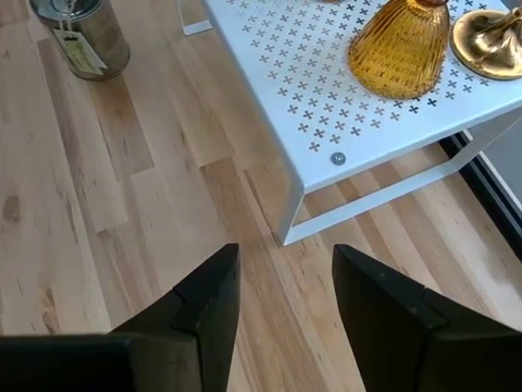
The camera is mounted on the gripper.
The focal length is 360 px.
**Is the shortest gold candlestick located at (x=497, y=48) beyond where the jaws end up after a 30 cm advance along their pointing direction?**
no

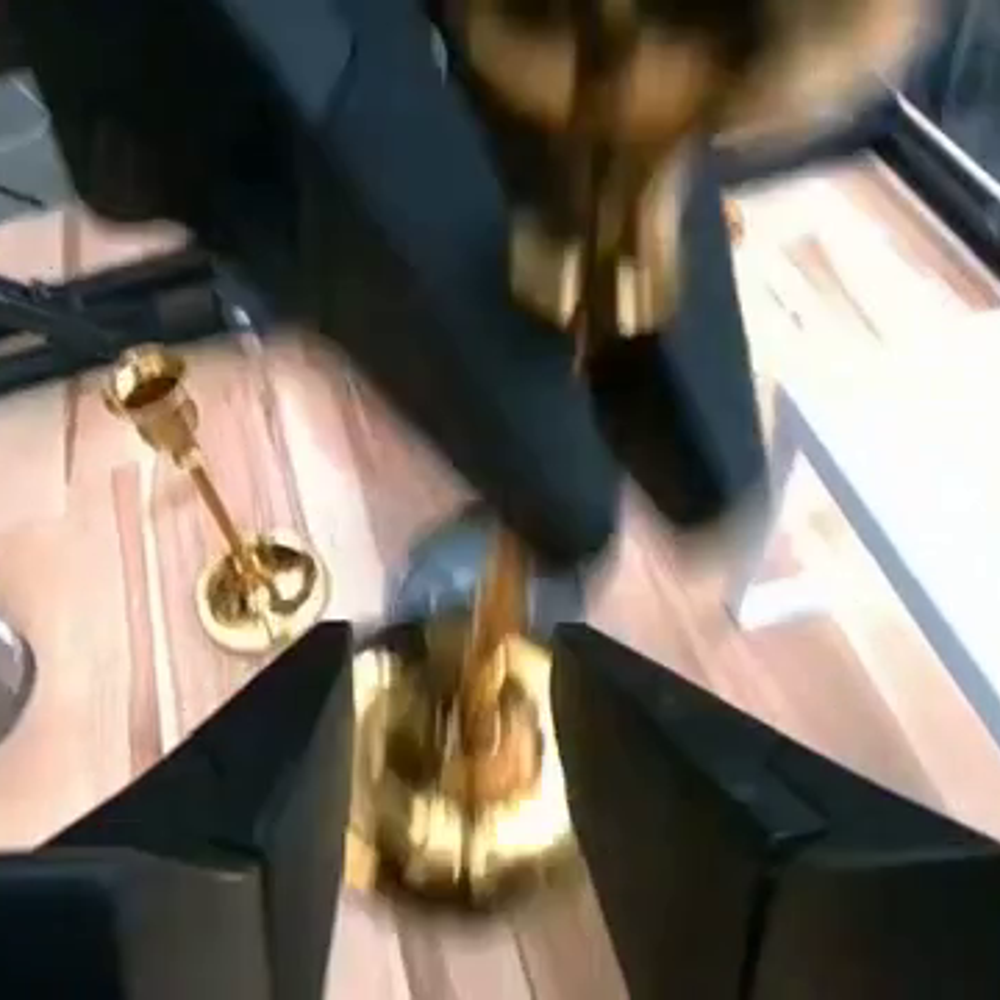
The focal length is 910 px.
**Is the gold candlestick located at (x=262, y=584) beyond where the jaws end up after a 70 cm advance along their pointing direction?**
no

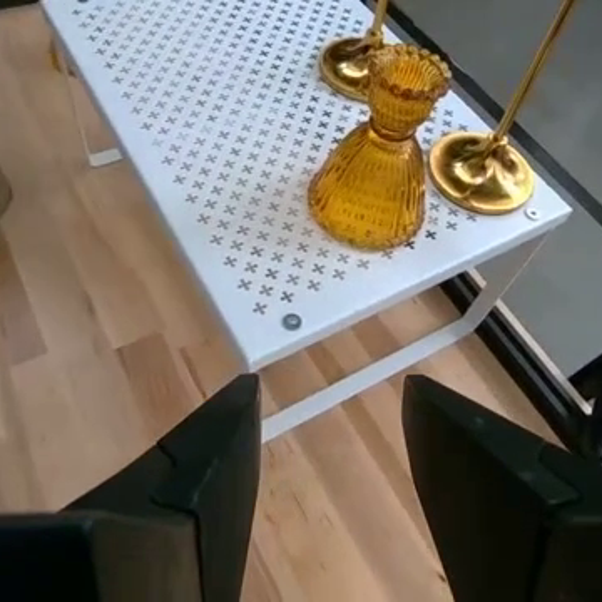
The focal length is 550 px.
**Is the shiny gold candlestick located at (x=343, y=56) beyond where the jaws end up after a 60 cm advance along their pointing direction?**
no

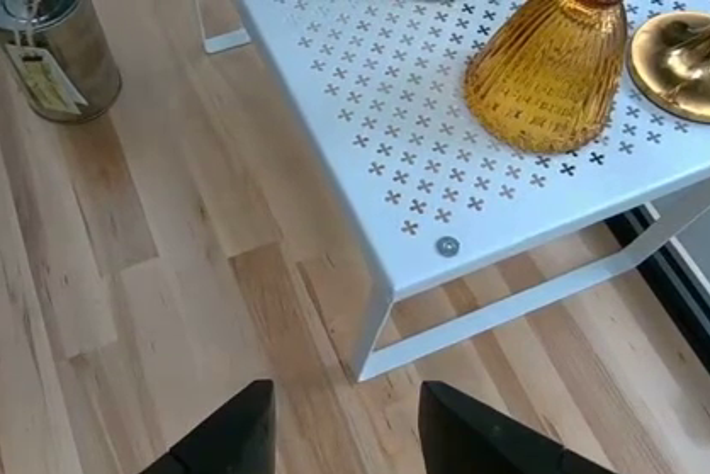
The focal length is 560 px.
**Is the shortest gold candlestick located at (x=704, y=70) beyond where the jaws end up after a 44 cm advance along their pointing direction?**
no

